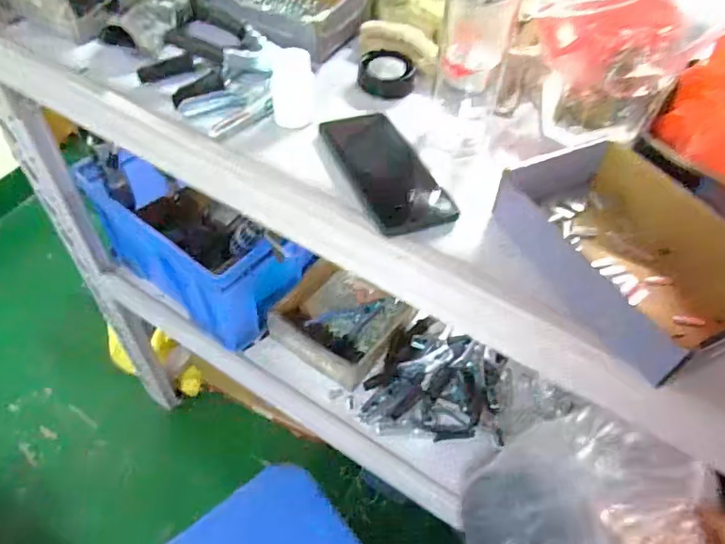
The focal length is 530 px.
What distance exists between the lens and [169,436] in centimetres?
141.5

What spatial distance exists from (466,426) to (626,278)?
44.0 cm

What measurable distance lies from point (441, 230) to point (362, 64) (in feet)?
0.814

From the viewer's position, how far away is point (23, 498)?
4.134ft

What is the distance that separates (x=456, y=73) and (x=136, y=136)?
1.164ft

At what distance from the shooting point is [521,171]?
433 mm

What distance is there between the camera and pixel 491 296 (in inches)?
17.99

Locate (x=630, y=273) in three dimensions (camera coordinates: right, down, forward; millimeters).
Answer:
(222, 1, 438)

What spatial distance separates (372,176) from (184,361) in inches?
42.51

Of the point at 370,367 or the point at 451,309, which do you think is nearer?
the point at 451,309

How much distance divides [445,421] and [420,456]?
67mm

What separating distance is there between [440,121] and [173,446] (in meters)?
1.198

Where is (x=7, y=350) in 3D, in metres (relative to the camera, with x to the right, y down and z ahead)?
(-1.131, 0.250, 1.686)

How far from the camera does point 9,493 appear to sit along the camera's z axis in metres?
1.278

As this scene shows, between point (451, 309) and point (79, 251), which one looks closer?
point (451, 309)

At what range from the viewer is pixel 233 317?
0.851 m

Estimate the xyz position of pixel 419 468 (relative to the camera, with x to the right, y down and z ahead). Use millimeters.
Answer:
(86, 298, 803)

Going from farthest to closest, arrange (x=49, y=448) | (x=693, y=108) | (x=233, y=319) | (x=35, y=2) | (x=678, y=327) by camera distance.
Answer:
(x=49, y=448) > (x=233, y=319) > (x=35, y=2) > (x=693, y=108) > (x=678, y=327)

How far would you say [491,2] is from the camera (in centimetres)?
44.6

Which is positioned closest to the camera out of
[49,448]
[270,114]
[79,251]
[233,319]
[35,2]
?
[270,114]

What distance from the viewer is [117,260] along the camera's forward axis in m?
0.982

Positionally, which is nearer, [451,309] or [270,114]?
[451,309]

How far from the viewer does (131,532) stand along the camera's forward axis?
50.02 inches
